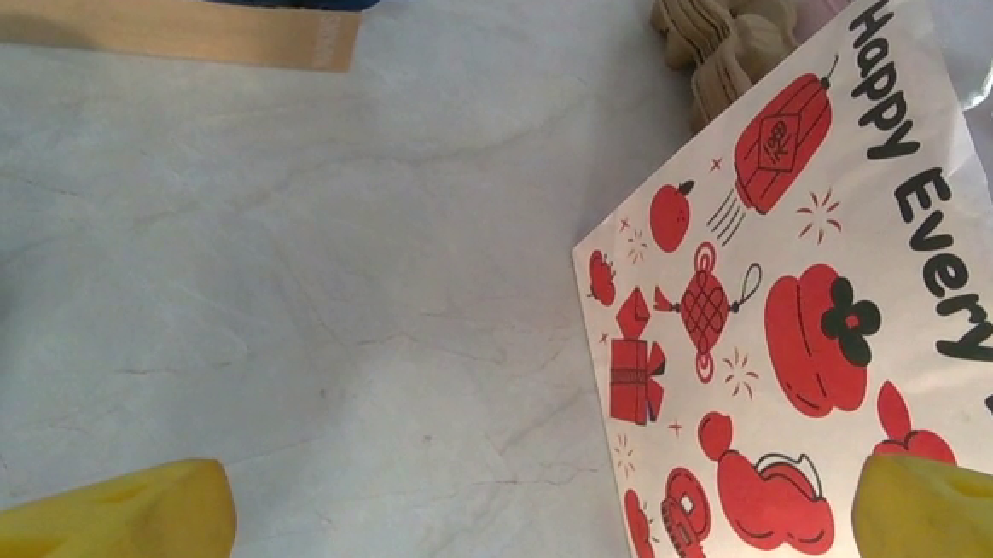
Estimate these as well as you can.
- Is the paper bag seen at (819, 323) at a distance of less than 10cm from the tips of the gripper fingers?
= No.
